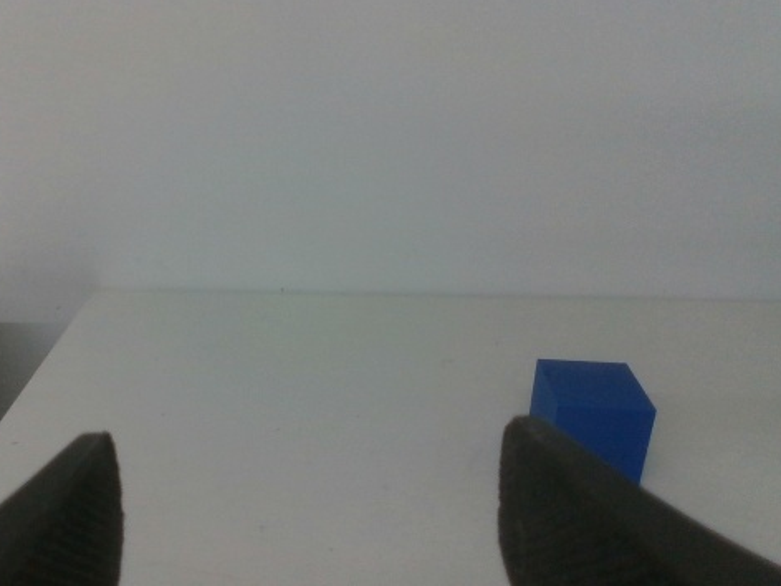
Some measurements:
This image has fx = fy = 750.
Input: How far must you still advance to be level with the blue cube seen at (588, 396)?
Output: Something like 9.7 in.
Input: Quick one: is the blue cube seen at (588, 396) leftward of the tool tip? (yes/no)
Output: No
